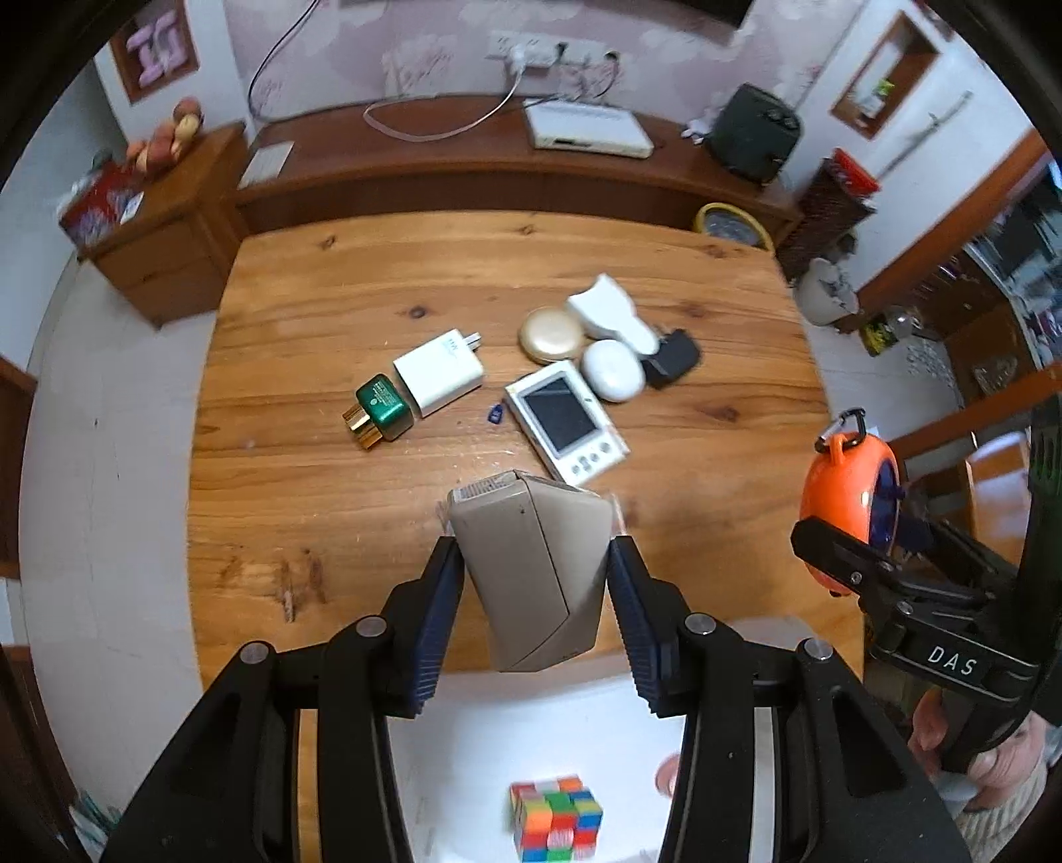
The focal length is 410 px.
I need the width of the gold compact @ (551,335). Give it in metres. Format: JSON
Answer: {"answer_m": 0.055}
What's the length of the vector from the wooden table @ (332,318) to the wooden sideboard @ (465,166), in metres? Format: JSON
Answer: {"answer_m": 0.743}
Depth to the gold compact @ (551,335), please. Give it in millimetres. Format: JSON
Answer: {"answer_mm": 323}
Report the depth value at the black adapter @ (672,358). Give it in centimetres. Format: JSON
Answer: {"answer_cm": 33.0}
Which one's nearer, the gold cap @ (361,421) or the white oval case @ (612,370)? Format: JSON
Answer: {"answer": "gold cap"}
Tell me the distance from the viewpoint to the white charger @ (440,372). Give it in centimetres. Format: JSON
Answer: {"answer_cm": 28.8}
